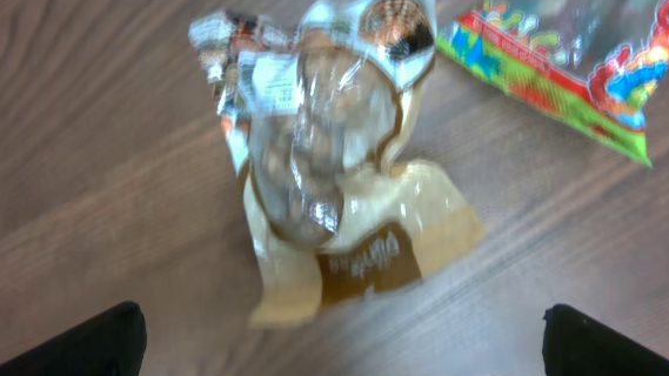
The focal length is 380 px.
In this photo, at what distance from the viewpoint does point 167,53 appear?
0.26 meters

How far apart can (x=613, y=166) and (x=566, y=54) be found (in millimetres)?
110

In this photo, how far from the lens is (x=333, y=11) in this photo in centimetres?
24.5

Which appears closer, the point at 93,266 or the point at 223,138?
the point at 223,138

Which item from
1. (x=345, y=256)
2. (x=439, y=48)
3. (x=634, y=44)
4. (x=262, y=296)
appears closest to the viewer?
(x=634, y=44)

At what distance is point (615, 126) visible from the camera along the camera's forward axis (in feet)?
0.68

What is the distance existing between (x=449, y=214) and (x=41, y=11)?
0.30 m

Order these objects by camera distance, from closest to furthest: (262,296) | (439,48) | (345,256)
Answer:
(439,48) → (345,256) → (262,296)

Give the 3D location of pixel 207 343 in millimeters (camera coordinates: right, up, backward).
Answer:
(-103, -126, -310)

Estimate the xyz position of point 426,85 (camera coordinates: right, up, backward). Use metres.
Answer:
(0.062, 0.069, -0.256)

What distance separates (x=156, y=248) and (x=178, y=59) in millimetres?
140

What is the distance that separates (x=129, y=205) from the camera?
0.931 feet

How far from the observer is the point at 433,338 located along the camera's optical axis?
0.30 meters

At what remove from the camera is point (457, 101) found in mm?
257

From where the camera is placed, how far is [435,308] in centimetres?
29.6

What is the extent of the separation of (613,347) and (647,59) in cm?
17.6

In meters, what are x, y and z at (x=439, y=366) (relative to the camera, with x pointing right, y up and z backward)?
(0.085, -0.145, -0.308)

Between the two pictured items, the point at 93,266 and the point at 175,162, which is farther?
the point at 93,266

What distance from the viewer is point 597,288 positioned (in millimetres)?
287

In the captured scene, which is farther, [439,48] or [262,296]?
[262,296]

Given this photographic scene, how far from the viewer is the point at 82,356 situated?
0.07 metres

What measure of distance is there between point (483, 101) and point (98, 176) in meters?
0.28

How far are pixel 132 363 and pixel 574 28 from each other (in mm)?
243
